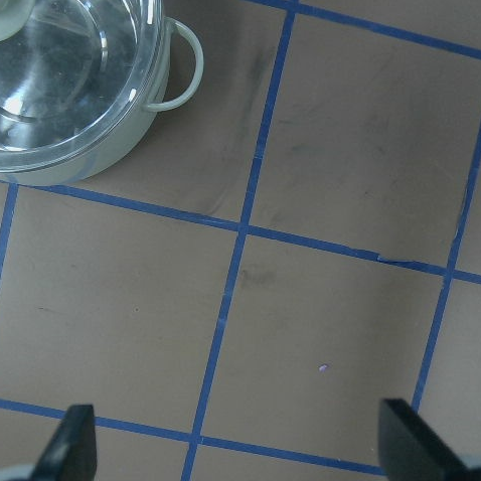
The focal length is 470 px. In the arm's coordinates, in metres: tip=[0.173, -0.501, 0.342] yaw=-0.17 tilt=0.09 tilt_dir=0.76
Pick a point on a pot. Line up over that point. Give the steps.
Pot: at (25, 91)
Going straight down, the gripper lands at: (194, 287)
Offset right in the picture ≈ -0.149 m
Offset up in the picture ≈ 0.187 m
Picture right, in the arm's axes = (cos(yaw), sin(yaw)) = (cos(-0.17), sin(-0.17)) = (0.986, -0.169)
Picture up, in the arm's axes = (-sin(yaw), cos(yaw)) = (0.169, 0.986)
Move = offset right · picture right + offset up · picture up = -0.149 · (0.986, -0.169) + 0.187 · (0.169, 0.986) = (-0.115, 0.210) m
Goal = tip + move = (0.173, -0.501) + (-0.115, 0.210) = (0.058, -0.291) m
Length of the move = √((-0.115)² + 0.210²) = 0.239 m
Lined up before moving (within 0.02 m)? 0.239 ≥ 0.02, so no
